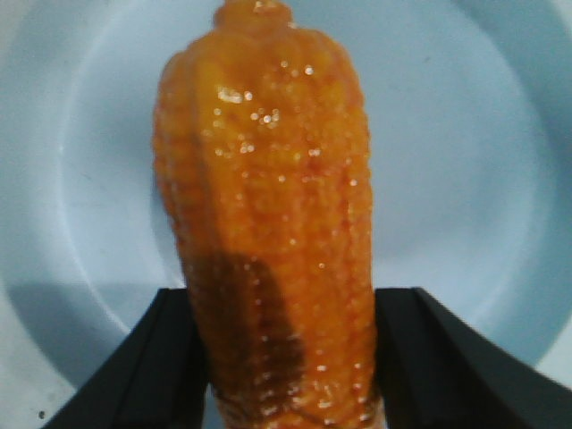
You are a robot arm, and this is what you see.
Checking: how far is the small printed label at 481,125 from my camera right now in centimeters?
I can't find the small printed label in this picture.

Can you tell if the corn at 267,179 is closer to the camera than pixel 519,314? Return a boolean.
true

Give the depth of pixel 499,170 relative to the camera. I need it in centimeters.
14.1 cm

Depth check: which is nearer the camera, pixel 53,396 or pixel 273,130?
pixel 273,130

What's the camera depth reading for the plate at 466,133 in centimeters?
13.9 cm

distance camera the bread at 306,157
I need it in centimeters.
I can't tell, because I don't see any bread.

